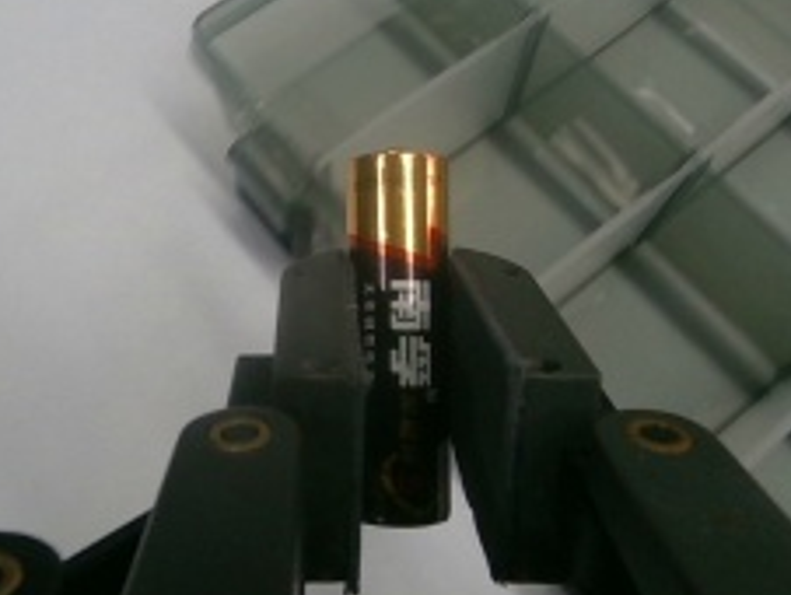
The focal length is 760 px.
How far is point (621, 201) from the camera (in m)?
0.200
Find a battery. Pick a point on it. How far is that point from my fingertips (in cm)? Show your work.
Where the fingertips would meet: at (387, 327), depth ≈ 11.2 cm
Battery: at (397, 180), depth ≈ 9.7 cm
Forward = object depth - fingertip depth = 9.7 - 11.2 = -1.5 cm
Right of the fingertips ≈ 0.0 cm
Down from the fingertips ≈ -2.0 cm
Total distance = sqrt(forward^2 + right^2 + down^2) = sqrt((-1.5)^2 + 0.0^2 + (-2.0)^2) = 2.5 cm
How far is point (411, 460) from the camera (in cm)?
9.5
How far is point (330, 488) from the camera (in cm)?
7.6
